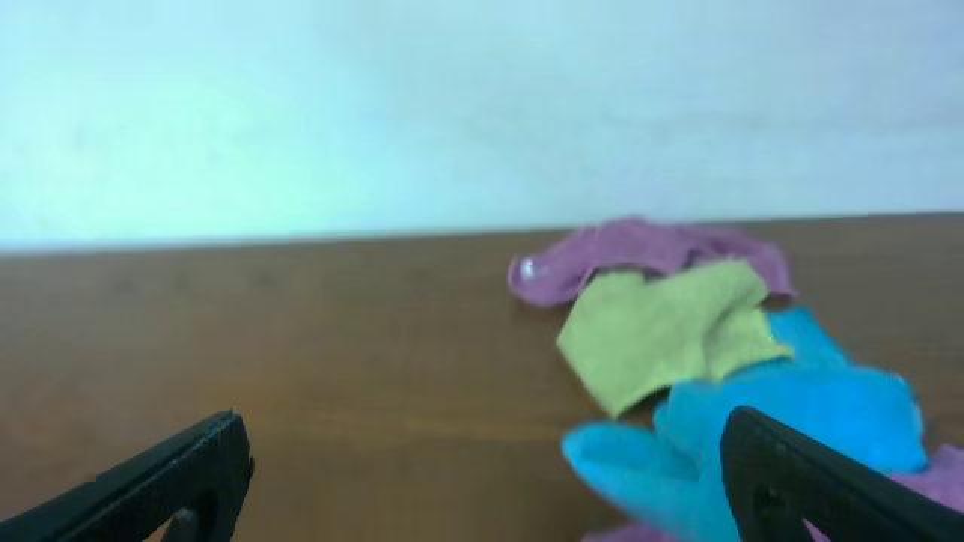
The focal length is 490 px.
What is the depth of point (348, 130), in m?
0.636
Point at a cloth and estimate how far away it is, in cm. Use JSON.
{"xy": [678, 241], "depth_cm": 49.0}
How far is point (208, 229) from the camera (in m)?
0.726
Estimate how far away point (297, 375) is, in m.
0.448
